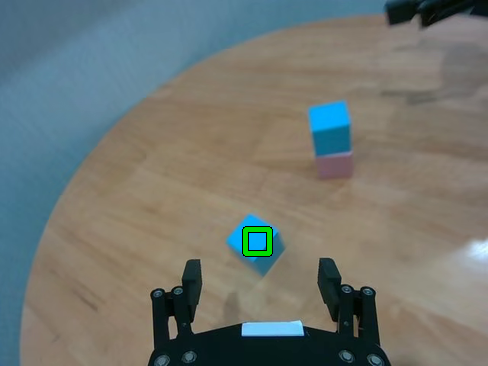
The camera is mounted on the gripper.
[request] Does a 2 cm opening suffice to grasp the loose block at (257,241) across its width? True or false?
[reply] False.
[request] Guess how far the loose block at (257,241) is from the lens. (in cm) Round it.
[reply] 22
